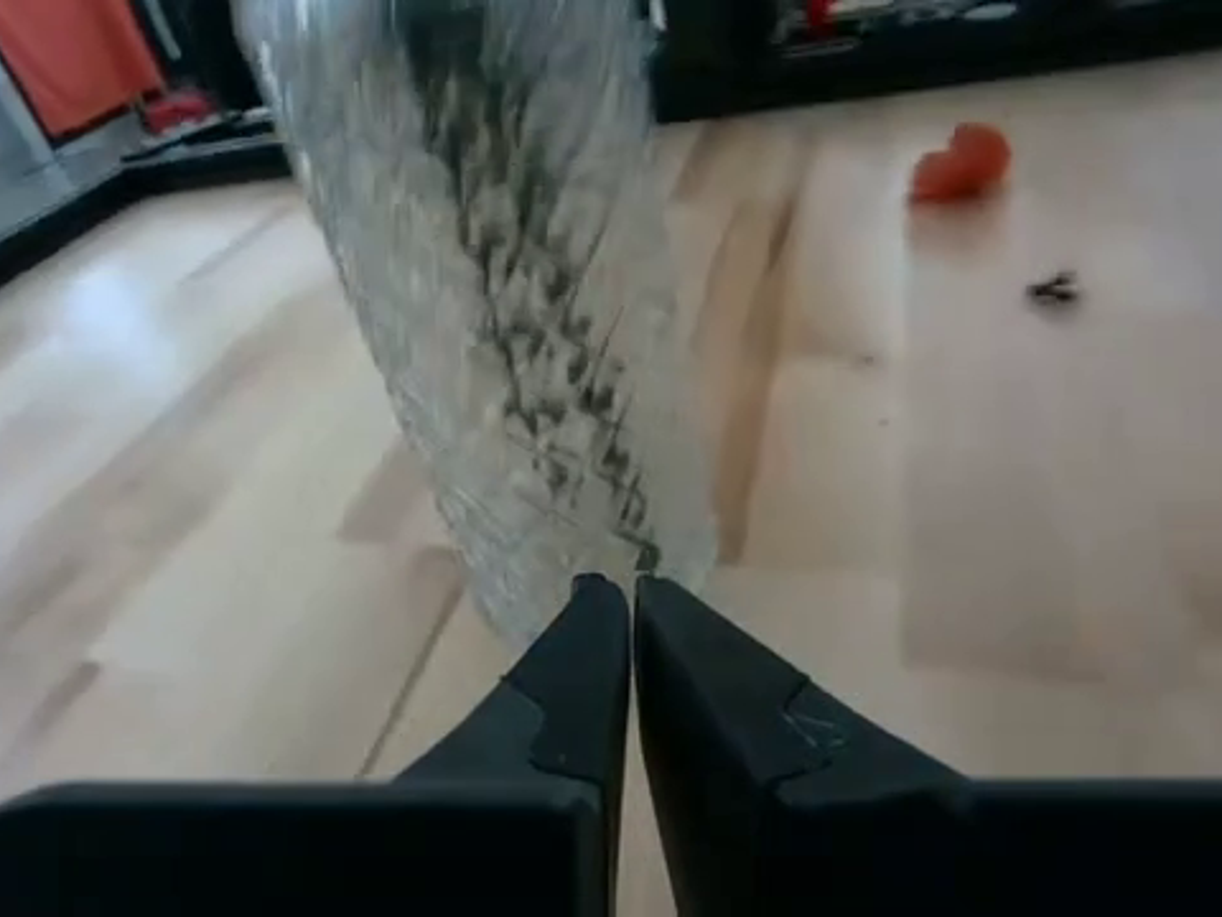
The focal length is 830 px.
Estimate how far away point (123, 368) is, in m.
0.34
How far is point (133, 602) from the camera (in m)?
0.21
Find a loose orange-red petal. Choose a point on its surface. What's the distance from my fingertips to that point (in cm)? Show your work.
Where the fingertips would meet: pixel (631, 611), depth ~ 11.0 cm
Loose orange-red petal: pixel (961, 159), depth ~ 28.7 cm
Forward = object depth - fingertip depth = 28.7 - 11.0 = 17.7 cm
Right of the fingertips ~ 13.2 cm
Down from the fingertips ~ -12.7 cm
Straight-line distance = sqrt(forward**2 + right**2 + down**2) = sqrt(17.7**2 + 13.2**2 + (-12.7)**2) = 25.5 cm
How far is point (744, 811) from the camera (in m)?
0.06
